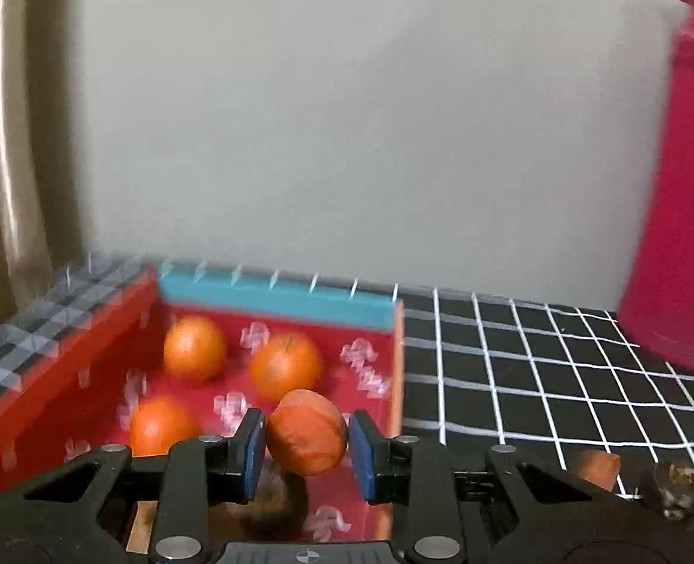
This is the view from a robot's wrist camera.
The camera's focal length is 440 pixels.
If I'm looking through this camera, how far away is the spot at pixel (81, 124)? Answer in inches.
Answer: Around 18in.
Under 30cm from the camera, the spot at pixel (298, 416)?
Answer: Yes.
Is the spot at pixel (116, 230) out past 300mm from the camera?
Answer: Yes.
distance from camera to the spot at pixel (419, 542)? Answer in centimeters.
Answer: Around 6cm.
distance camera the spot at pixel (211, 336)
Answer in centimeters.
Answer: Around 27cm.
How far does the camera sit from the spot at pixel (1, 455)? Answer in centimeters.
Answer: Around 14cm.
